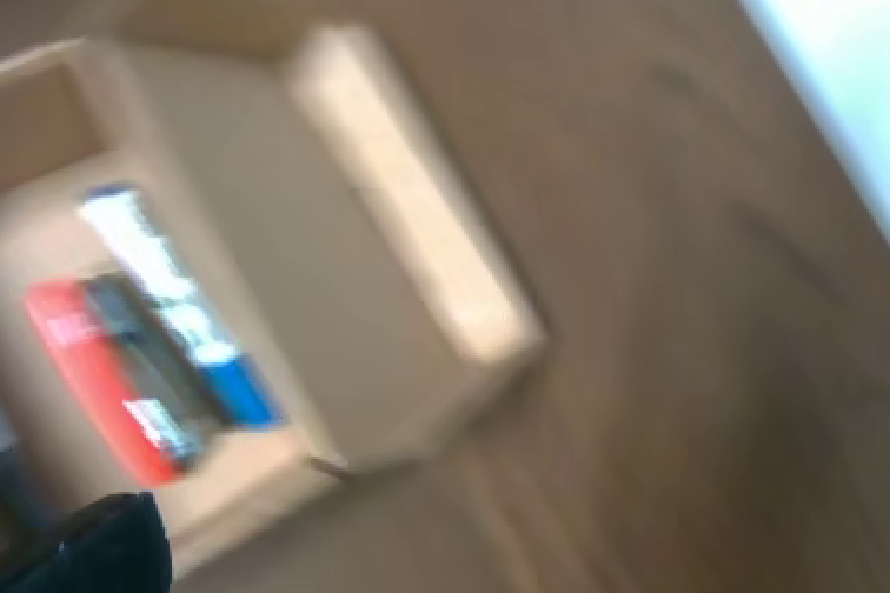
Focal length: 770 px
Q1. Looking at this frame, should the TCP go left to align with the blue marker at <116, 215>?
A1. yes

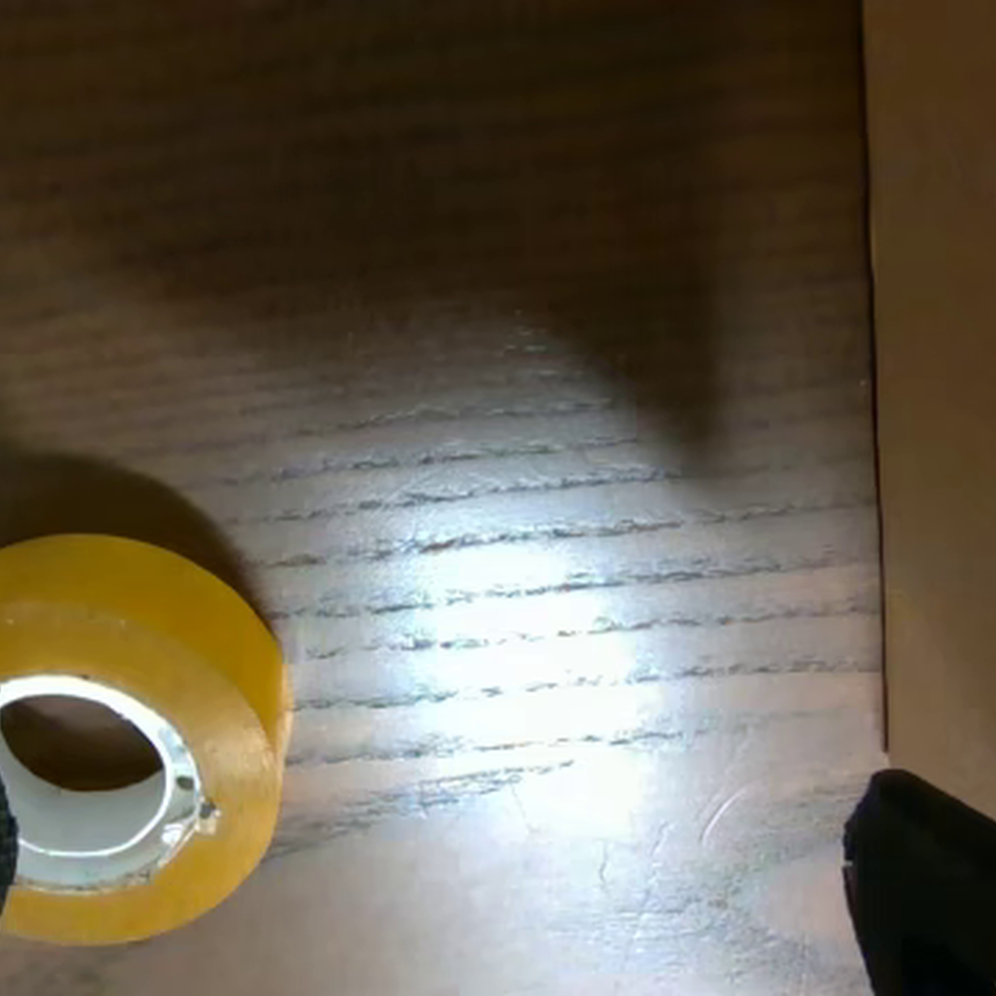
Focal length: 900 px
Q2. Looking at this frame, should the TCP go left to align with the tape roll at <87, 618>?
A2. yes

